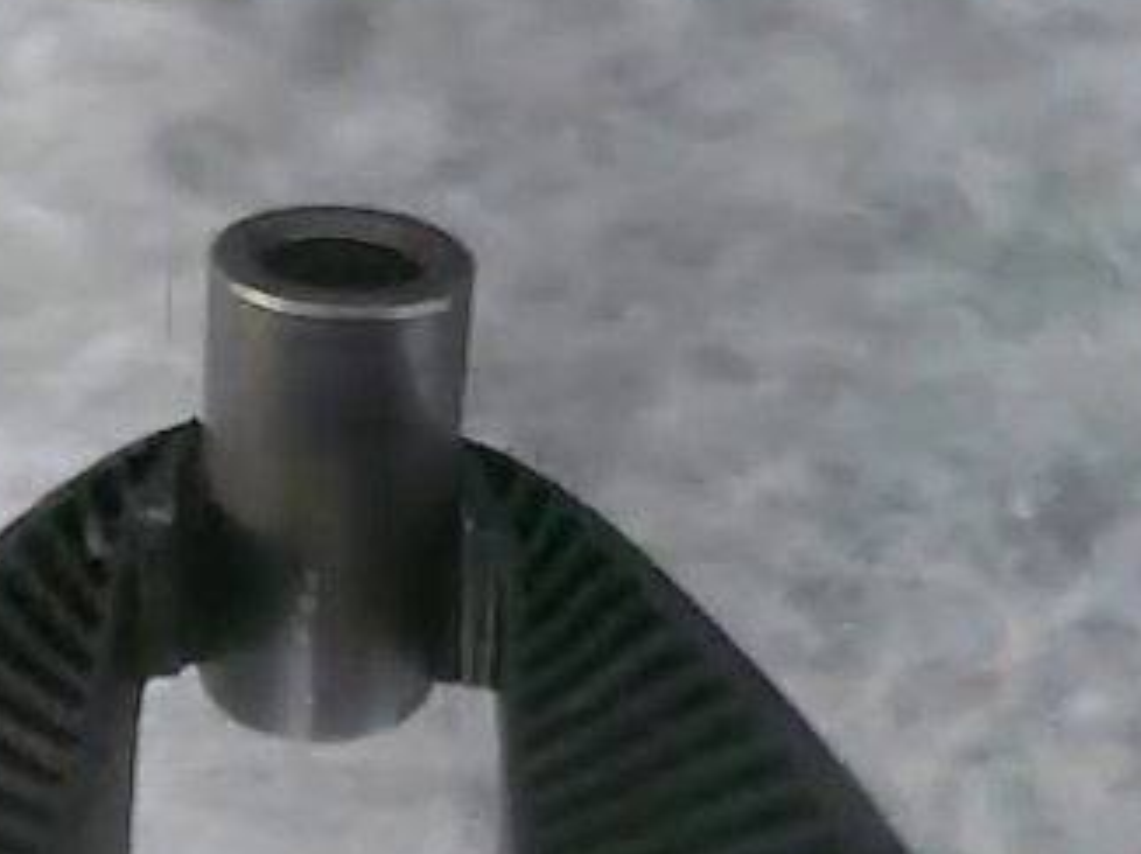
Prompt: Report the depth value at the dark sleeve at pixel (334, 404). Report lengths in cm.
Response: About 10.6 cm

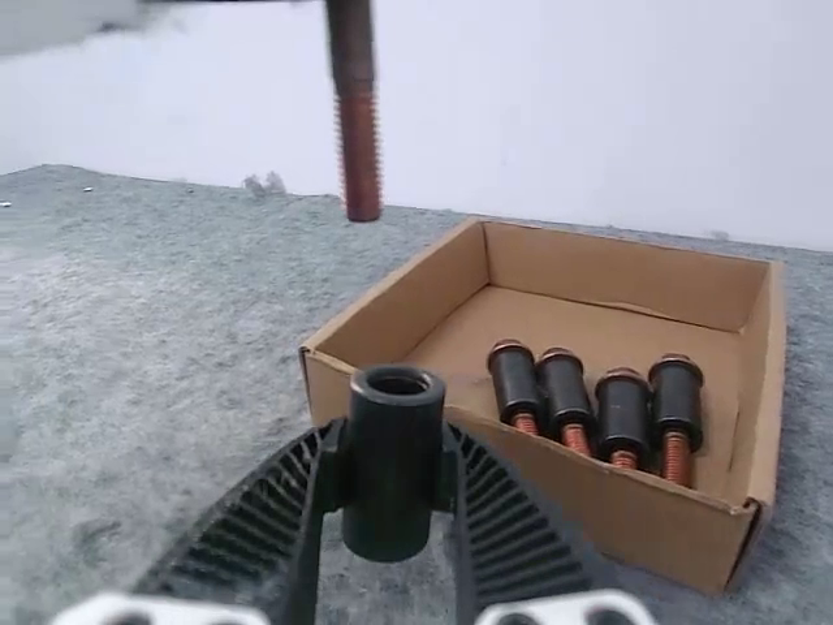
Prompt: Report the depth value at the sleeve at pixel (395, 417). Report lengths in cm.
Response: About 10.9 cm

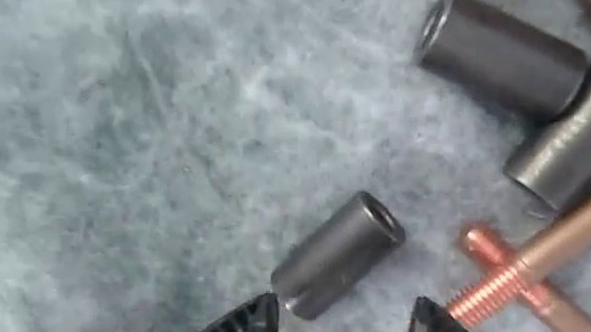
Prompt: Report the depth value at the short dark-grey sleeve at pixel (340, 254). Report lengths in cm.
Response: About 13.4 cm

